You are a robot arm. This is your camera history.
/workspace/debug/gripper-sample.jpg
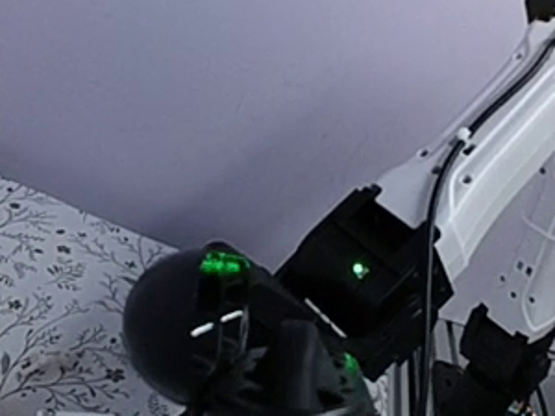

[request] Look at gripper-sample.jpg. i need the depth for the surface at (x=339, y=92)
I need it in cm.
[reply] 73.0
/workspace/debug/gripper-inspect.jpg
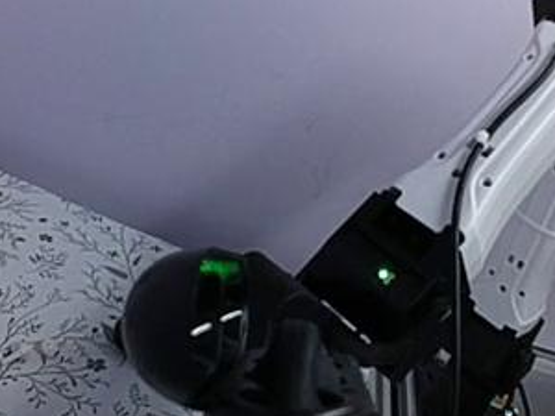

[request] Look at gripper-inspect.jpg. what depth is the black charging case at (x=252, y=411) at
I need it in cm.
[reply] 7.8
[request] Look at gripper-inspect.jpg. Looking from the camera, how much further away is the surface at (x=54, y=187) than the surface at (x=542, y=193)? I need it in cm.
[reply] 35.5
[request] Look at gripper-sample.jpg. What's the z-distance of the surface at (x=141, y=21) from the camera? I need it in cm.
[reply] 74.0
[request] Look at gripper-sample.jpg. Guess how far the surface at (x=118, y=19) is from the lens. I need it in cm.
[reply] 74.4
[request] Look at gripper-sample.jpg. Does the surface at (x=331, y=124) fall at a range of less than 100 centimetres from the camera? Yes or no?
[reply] yes
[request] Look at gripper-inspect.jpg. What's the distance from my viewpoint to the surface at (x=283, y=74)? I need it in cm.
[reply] 73.0
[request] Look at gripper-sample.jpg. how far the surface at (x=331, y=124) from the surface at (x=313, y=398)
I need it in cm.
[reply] 67.9
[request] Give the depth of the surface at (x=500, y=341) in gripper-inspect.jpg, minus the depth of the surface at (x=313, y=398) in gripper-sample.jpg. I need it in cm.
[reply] 45.5
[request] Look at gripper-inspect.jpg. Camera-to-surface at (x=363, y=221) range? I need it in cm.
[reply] 35.7
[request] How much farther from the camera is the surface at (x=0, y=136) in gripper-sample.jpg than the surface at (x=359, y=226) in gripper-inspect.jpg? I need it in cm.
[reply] 47.3
